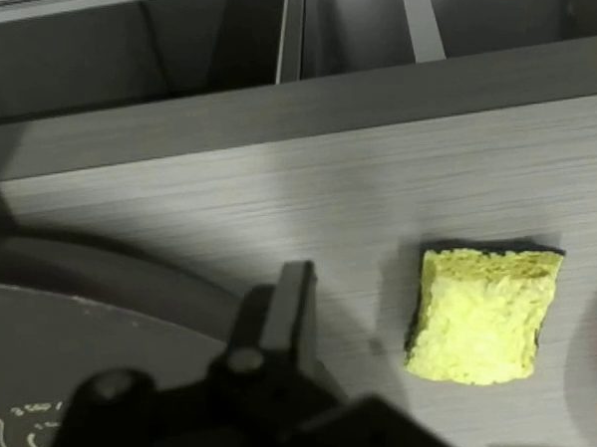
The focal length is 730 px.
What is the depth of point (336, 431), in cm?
9.2
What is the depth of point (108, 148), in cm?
25.6
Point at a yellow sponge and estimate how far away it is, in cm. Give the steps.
Pixel: (488, 290)
Opposite edges: (419, 303), (541, 323)
Size in the image = √((541 - 419)² + (323 - 303)²) = 124 px
True size ≈ 4.9 cm
Depth = focal length · true size / size in the image = 730 · 4.9 / 124 = 28.8 cm
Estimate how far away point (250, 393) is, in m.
0.11
